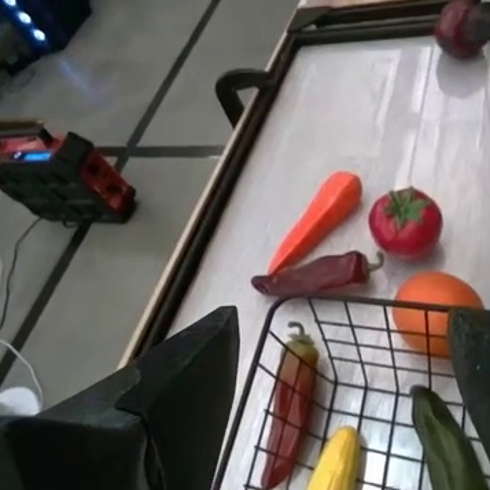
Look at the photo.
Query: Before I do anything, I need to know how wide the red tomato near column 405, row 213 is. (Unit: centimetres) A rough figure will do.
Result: 7
